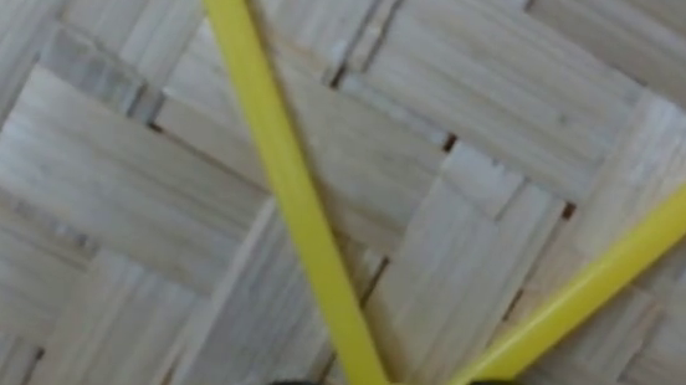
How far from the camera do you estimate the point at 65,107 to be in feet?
0.38

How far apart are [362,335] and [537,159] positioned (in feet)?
0.08

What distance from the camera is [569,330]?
11.8 cm

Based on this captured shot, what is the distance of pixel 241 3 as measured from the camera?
11.2 cm

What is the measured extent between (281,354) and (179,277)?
14mm

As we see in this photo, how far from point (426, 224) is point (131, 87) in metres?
0.03

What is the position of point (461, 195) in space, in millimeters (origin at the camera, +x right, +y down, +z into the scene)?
(12, 0, 117)

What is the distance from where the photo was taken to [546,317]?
11.8 cm

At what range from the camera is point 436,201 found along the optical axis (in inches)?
4.62

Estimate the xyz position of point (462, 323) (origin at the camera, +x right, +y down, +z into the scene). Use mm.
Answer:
(13, 14, 119)

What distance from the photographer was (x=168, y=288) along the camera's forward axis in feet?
0.40

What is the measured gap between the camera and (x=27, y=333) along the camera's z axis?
0.12 meters

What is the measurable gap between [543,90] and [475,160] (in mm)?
10

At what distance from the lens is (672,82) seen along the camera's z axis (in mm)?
115

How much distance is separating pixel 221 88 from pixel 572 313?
0.142 ft

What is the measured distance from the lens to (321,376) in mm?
120

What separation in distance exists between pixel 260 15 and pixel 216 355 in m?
0.04

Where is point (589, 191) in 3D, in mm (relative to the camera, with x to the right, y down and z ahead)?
(26, 0, 117)
